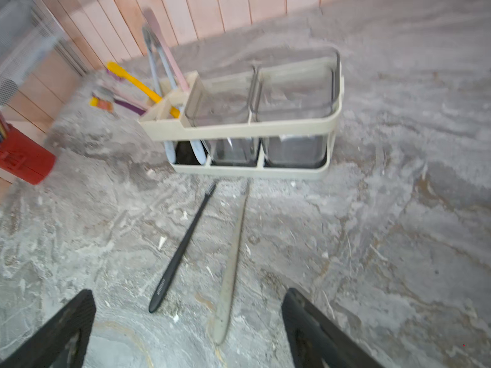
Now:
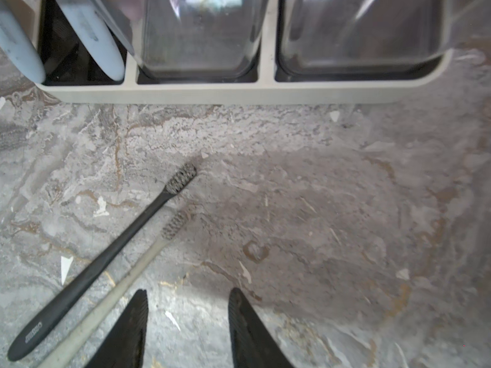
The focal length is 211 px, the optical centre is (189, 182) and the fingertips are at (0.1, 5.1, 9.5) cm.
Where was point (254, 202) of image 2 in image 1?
[255, 217]
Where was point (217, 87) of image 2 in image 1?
[240, 169]
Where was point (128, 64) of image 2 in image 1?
[207, 158]
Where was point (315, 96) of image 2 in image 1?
[282, 174]
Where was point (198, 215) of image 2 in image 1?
[228, 221]
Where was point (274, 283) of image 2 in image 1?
[261, 255]
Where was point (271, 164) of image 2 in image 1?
[264, 201]
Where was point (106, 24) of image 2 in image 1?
[203, 145]
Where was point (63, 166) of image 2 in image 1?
[171, 197]
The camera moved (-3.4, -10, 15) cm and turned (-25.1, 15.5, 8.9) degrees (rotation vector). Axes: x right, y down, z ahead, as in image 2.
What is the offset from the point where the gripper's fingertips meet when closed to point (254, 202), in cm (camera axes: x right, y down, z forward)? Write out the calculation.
Same point in image 1: (255, 217)
Lens distortion: small
Corrected for the turn = (255, 217) rotated by (25.1, -15.5, -8.9) degrees = (194, 117)
Disparity in y = 117 - 202 = -85 px
Pixels from centre = 117 - 182 = -65 px
Depth = (focal length * move down - pixels from centre * move ahead) / disparity = (211 * (-10) - (-65) * 15) / (-85) = (-2110 - (-975)) / (-85) = -1135 / (-85) = 13.4 cm
Right of the camera = (x - centre x) * depth / focal length = (254 - 189) * 13.4 / 211 = 4.1 cm
Down from the camera = (y - centre y) * depth / focal length = (202 - 182) * 13.4 / 211 = 1.3 cm
Offset = (right, down, depth) - fingertips = (4.1, 1.3, 13.4) - (0.1, 5.1, 9.5) = (4.0, -3.8, 3.9) cm
Would closing now pinch that exact spot? no
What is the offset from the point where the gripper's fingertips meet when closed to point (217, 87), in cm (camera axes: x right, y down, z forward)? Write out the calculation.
Same point in image 1: (240, 169)
Lens distortion: small
Corrected for the turn = (240, 169) rotated by (25.1, -15.5, -8.9) degrees = (173, 64)
Disparity in x = 173 - 217 = -44 px
Pixels from centre = 173 - 189 = -16 px
Depth = (focal length * move right - pixels from centre * move ahead) / disparity = (211 * (-3.4) - (-16) * 15) / (-44) = (-717.4 - (-240)) / (-44) = -477.4 / (-44) = 10.8 cm
Right of the camera: about 1.4 cm
Down from the camera: about -4.6 cm
Offset = (right, down, depth) - fingertips = (1.4, -4.6, 10.8) - (0.1, 5.1, 9.5) = (1.3, -9.7, 1.3) cm
Would closing now pinch that exact spot? no
